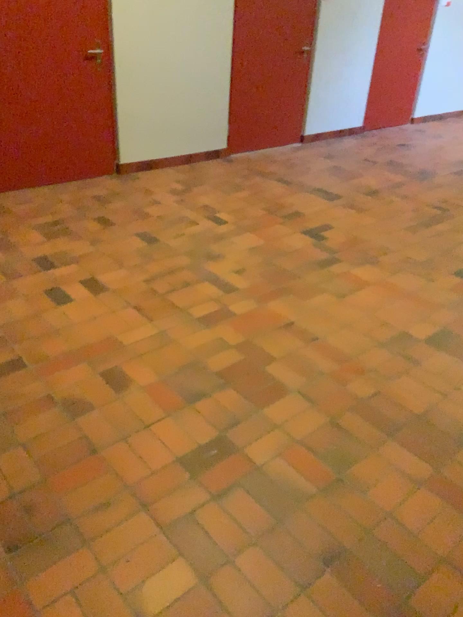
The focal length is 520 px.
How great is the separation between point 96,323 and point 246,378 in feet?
2.75

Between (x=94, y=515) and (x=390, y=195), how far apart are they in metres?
3.89

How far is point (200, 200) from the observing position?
4.25 m

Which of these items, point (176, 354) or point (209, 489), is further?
point (176, 354)

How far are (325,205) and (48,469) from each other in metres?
3.27

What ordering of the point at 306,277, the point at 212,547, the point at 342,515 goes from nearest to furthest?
the point at 212,547 < the point at 342,515 < the point at 306,277

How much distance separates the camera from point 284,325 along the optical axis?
2668 millimetres

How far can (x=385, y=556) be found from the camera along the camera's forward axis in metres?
1.57

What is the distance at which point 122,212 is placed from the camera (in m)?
3.90

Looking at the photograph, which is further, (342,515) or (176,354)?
(176,354)

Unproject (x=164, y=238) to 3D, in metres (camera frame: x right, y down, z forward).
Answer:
(-0.45, -0.43, 3.53)

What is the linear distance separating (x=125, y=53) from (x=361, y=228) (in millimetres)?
2406

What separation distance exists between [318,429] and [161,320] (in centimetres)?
101

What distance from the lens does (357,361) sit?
7.98ft

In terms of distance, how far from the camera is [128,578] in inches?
57.6

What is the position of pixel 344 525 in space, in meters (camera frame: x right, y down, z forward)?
(0.37, 0.72, 1.66)

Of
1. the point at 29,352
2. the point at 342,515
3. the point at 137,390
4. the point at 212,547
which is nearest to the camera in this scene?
the point at 212,547

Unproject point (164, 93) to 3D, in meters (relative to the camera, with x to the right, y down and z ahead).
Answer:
(-0.60, -1.87, 4.64)

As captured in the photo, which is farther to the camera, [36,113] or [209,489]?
[36,113]

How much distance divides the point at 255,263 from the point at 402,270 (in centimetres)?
95

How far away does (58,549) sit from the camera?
1522 mm

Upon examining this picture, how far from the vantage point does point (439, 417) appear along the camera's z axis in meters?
2.12

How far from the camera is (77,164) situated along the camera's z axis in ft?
14.5
